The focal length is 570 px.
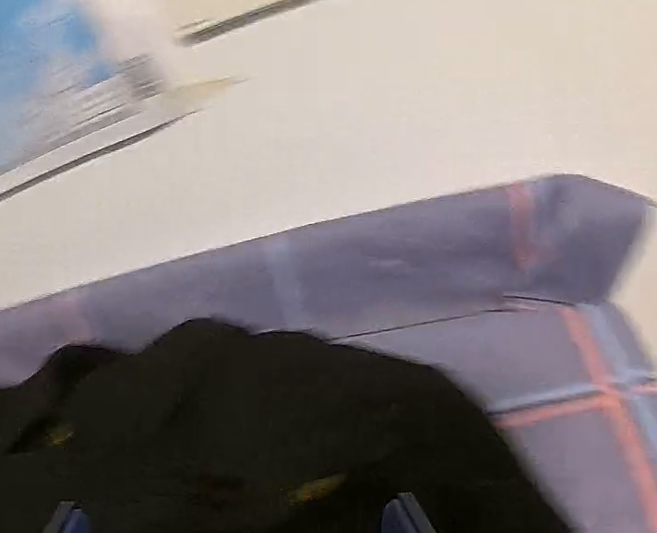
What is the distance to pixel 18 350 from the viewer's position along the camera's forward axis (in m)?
0.419

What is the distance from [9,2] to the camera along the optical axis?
0.953 ft

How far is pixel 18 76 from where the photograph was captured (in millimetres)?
318

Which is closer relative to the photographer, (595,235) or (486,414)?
(486,414)

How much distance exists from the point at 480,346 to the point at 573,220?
0.370 ft

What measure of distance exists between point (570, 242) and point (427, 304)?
10.2 cm

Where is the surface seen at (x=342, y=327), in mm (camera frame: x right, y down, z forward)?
(9, 40, 373)

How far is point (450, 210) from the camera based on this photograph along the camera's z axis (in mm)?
345

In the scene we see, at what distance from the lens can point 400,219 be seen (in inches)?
13.81

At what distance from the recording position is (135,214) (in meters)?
0.370

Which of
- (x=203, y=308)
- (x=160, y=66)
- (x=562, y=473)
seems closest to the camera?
(x=562, y=473)

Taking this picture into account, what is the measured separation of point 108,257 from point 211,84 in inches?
5.97

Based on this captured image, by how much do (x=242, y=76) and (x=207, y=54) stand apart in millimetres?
24

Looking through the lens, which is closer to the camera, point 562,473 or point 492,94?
point 562,473

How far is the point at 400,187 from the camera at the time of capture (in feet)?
1.134

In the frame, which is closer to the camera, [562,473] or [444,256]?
[562,473]

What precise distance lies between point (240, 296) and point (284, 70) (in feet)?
0.503

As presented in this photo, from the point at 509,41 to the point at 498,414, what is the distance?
19.8cm

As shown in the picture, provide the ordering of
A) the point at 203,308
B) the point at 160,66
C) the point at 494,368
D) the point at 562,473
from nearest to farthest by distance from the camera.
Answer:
the point at 562,473 → the point at 494,368 → the point at 160,66 → the point at 203,308

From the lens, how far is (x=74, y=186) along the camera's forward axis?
36.1 cm

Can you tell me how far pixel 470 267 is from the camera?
0.351m

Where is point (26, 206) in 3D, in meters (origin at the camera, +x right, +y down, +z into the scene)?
(-0.215, -0.051, 0.371)

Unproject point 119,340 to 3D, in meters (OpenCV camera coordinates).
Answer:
(-0.156, 0.053, 0.402)
